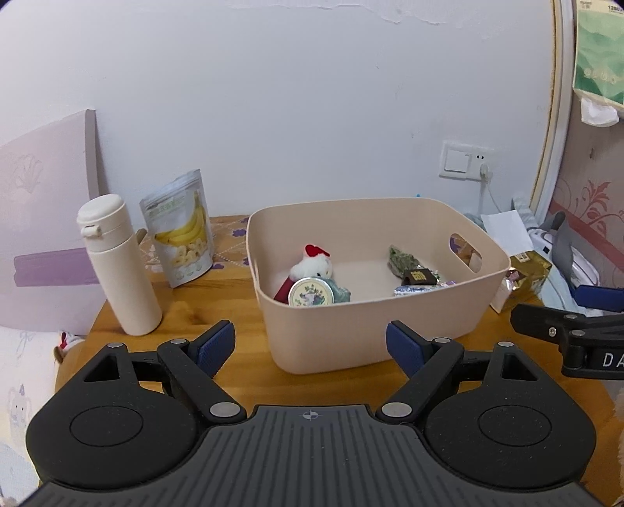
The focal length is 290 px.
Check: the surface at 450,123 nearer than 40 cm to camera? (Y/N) N
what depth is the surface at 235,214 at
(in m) Around 0.621 m
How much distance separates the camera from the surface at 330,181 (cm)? Around 61.0 cm
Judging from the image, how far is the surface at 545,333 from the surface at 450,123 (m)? Around 0.595 m
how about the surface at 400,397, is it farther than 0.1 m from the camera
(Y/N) N
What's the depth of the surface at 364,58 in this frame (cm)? Around 47.3 cm
